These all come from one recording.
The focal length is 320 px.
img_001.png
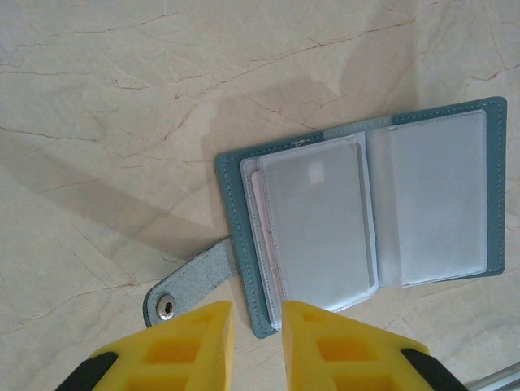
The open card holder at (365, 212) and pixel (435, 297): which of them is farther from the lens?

pixel (435, 297)

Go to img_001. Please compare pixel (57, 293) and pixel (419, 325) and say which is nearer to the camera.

pixel (57, 293)

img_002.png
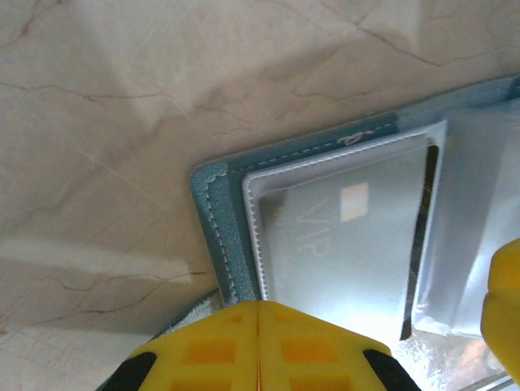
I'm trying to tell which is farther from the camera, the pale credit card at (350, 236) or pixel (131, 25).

pale credit card at (350, 236)

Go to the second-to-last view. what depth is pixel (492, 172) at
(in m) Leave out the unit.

0.174

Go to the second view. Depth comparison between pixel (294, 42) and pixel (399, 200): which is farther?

pixel (399, 200)

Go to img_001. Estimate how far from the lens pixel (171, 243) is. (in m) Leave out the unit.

0.153

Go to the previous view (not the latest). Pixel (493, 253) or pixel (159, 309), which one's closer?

pixel (159, 309)

